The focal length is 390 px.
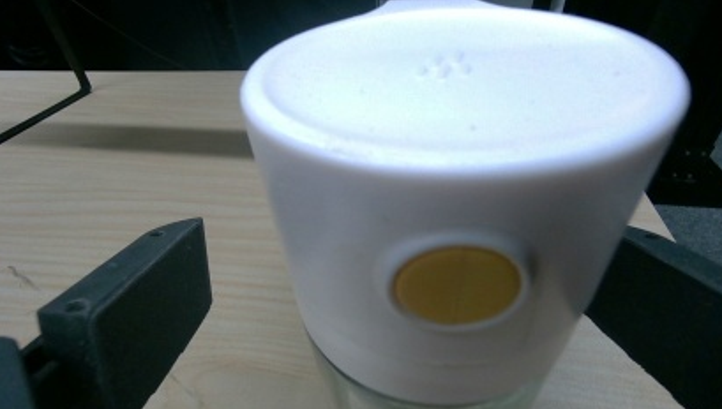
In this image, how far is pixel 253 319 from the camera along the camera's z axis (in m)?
0.185

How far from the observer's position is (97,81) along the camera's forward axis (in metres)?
0.409

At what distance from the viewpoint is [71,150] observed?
0.310 meters

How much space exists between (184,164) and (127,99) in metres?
0.150

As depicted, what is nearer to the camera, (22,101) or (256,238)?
(256,238)

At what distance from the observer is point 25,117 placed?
1.172 feet

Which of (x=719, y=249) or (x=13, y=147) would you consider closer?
(x=13, y=147)

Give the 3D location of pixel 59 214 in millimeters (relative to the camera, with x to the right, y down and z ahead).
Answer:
(-202, 7, 253)

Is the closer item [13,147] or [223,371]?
[223,371]

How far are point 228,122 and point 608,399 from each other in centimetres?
30.9

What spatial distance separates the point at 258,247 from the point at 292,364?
0.076 meters

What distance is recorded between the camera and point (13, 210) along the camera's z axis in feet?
0.850

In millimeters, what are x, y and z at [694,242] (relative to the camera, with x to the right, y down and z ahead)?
(789, 90, 908)

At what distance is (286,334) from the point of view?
17.9 centimetres

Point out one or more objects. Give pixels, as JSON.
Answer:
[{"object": "white cap", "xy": [461, 152]}]

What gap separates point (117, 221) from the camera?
9.65 inches

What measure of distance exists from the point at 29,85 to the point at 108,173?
0.795 ft

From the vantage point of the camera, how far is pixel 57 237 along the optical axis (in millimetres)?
237
